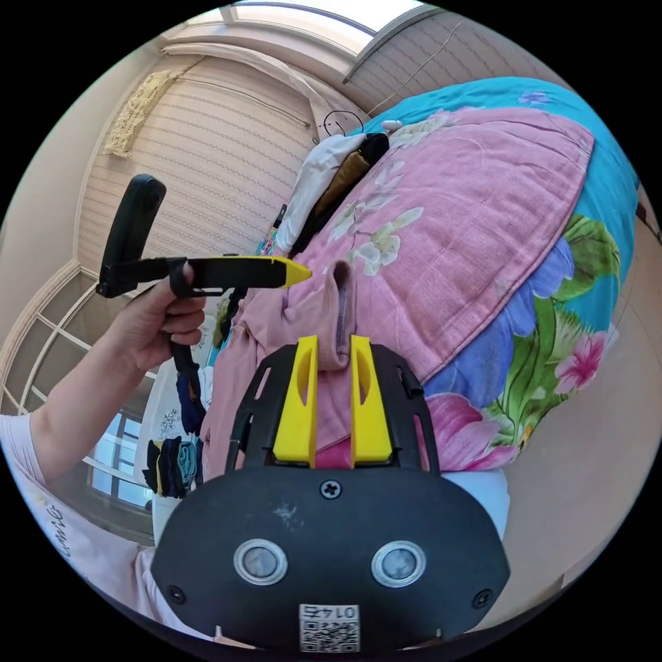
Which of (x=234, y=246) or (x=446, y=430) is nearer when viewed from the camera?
(x=446, y=430)

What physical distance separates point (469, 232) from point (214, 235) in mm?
1858

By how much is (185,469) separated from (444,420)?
40.40 inches

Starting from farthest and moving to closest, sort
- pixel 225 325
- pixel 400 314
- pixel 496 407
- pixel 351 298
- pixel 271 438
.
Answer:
pixel 225 325, pixel 351 298, pixel 400 314, pixel 496 407, pixel 271 438

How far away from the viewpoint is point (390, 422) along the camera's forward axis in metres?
0.068

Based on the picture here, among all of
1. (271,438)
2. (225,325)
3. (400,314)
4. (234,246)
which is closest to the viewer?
(271,438)

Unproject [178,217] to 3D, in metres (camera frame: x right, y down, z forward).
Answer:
(-1.292, -1.016, 1.133)

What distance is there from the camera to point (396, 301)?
0.132 metres

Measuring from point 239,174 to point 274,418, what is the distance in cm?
178.4

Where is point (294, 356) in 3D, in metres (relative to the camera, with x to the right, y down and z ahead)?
(-0.020, 0.010, 0.099)

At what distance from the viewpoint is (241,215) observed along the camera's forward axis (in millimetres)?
1309

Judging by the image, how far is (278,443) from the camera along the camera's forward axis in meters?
0.061

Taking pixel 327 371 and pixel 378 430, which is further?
pixel 327 371

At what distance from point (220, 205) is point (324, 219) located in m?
1.502

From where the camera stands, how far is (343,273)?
7.16 inches

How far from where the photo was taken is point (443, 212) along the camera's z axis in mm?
112

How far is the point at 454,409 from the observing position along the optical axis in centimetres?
9.8

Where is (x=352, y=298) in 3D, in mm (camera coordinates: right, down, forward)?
(17, -36, 170)

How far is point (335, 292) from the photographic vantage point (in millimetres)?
169

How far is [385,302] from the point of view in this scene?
139mm

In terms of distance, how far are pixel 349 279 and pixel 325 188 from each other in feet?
0.856

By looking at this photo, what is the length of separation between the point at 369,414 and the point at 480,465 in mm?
109

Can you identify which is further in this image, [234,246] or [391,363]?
[234,246]
